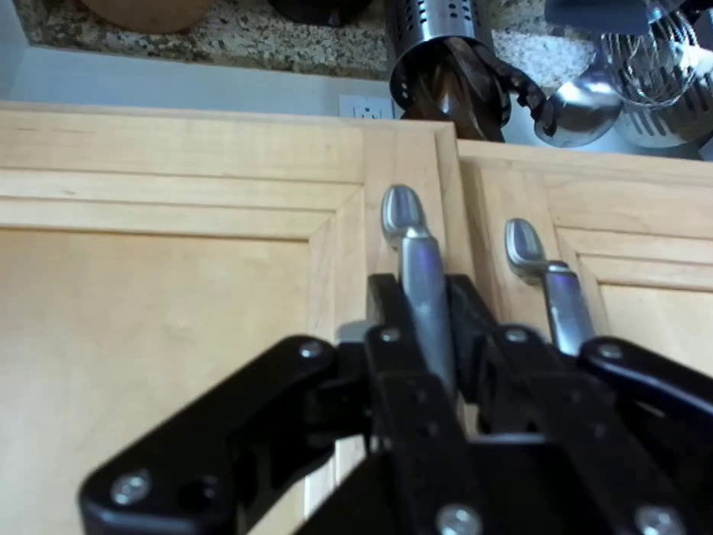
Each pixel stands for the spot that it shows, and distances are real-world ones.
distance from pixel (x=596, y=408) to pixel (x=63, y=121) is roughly 21.4 centimeters
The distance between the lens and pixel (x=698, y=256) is 25.4 centimeters.
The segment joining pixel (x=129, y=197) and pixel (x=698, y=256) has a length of 24.0 centimeters.
